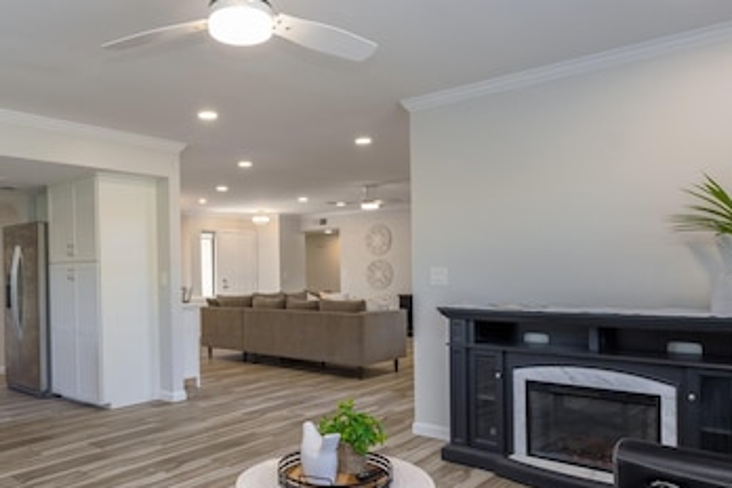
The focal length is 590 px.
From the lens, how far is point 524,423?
3.62 metres

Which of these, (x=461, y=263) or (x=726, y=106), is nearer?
(x=726, y=106)

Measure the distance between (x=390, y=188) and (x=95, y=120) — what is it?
525 cm

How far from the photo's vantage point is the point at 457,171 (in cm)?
437

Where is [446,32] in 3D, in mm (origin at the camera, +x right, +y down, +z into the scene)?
(403, -1116, 3296)

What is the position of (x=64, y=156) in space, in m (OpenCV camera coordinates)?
(-2.50, -0.72, 4.59)

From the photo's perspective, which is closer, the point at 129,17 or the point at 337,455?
the point at 337,455

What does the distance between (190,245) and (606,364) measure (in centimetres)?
913

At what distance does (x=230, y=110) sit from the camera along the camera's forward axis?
4468 mm

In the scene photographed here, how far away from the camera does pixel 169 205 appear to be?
17.9 feet

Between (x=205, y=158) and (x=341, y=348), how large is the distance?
2.62m

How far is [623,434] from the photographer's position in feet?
11.2

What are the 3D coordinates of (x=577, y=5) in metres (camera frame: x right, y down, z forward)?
(0.99, -1.15, 3.09)

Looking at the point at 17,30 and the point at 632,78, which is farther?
the point at 632,78

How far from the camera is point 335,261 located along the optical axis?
13.3m

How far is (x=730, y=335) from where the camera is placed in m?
3.28

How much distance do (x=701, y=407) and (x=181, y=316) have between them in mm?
4362

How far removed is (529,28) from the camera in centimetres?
334

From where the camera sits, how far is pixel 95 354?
5.09 meters

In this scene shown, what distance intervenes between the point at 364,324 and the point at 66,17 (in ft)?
15.0

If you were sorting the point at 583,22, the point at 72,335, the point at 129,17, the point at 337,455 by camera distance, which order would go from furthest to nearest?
1. the point at 72,335
2. the point at 583,22
3. the point at 129,17
4. the point at 337,455

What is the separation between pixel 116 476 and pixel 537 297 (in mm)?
2939

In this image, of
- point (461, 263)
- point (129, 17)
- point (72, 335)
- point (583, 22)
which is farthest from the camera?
point (72, 335)
